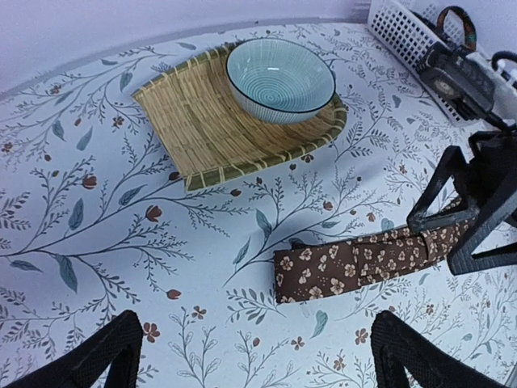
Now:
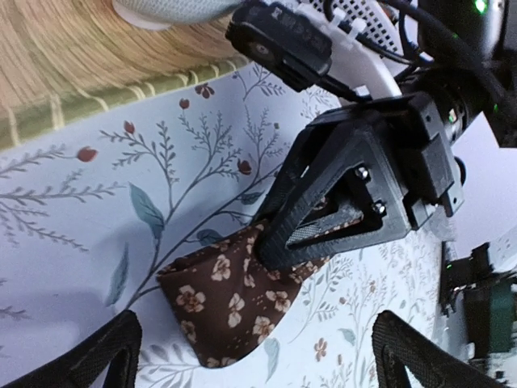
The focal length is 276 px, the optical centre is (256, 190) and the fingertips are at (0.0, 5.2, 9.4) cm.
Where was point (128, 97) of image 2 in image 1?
[254, 169]
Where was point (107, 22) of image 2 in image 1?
[246, 119]
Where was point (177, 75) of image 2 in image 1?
[278, 156]
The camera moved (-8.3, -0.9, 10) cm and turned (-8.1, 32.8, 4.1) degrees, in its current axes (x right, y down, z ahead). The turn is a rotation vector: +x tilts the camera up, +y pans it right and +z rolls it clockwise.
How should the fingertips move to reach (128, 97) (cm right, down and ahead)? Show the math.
Same point in image 1: (254, 169)
Lens distortion: too large to triangulate
Estimated depth ≈ 9.4 cm
Right of the camera ≈ -4.9 cm
Down from the camera ≈ -3.5 cm
Offset = (right, down, depth) − fingertips = (-4.9, -3.5, 9.4) − (0.0, 5.2, 9.4) = (-4.9, -8.7, 0.0) cm
If I closed now, would that point be between the fingertips? no
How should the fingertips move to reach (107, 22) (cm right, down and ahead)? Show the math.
Same point in image 1: (246, 119)
Lens distortion: too large to triangulate
Estimated depth ≈ 12.5 cm
Right of the camera ≈ -8.7 cm
Down from the camera ≈ -9.9 cm
Offset = (right, down, depth) − fingertips = (-8.7, -9.9, 12.5) − (0.0, 5.2, 9.4) = (-8.7, -15.1, 3.1) cm
If I closed now, would that point be between the fingertips? no
